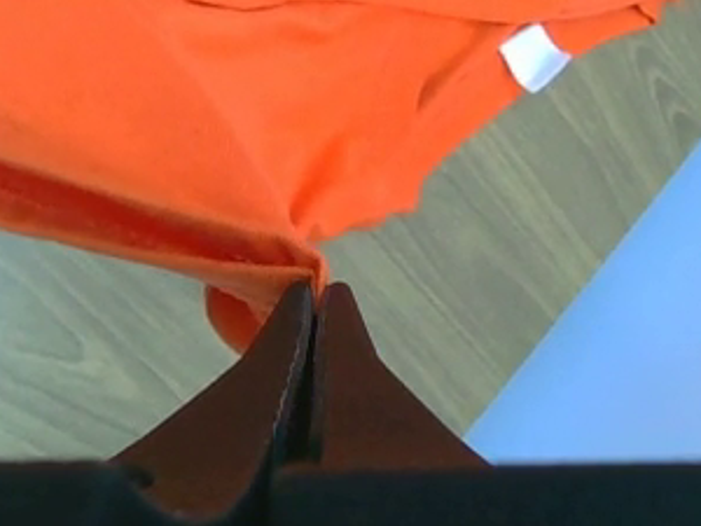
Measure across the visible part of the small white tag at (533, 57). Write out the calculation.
Real size ≈ 2.9 cm
Edge pixels: (514, 36), (553, 79)
Apparent size = √((553 − 514)² + (79 − 36)²) = 58 px
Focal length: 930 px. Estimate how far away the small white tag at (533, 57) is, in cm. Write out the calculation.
Distance from the camera = focal length × real size / apparent size = 930 × 2.9 / 58 = 46.5 cm
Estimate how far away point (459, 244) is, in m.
0.452
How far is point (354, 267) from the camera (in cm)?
42.2
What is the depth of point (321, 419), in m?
0.090
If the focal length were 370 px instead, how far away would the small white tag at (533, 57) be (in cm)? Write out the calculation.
Distance from the camera = focal length × real size / apparent size = 370 × 2.9 / 58 = 18.5 cm
